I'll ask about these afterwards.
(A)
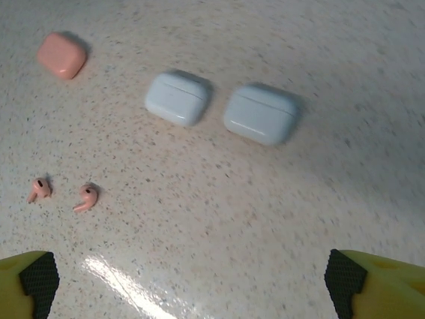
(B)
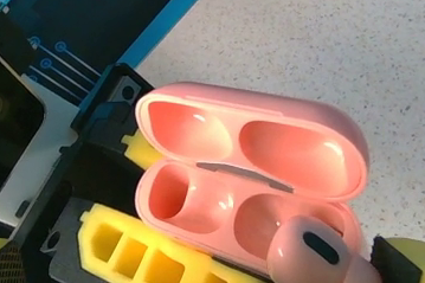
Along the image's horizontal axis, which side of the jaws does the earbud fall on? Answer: Right
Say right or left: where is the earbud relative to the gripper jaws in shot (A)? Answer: Left
